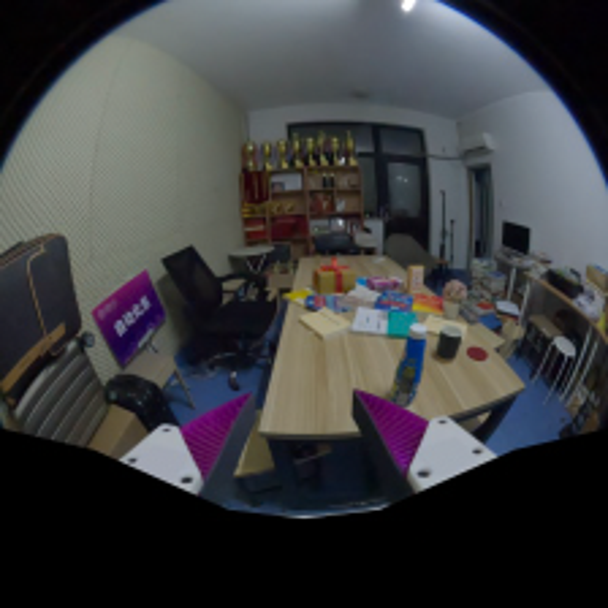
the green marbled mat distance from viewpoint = Not in the image
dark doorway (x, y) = (400, 196)
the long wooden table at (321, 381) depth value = 0.7 m
